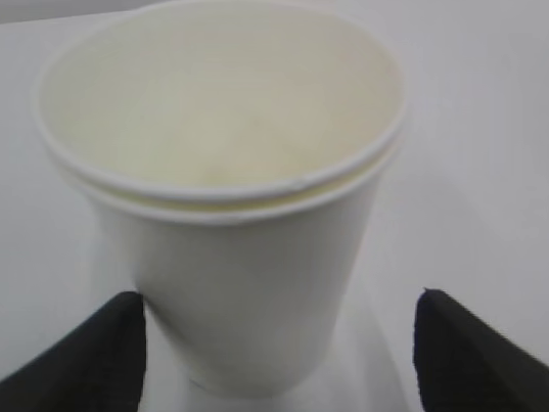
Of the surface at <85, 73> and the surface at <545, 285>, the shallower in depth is the surface at <85, 73>.
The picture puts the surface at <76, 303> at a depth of 6.5 inches.
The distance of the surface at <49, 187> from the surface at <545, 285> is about 7.5 inches.
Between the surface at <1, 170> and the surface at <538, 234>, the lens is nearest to the surface at <538, 234>.
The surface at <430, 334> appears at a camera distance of 4.2 inches.
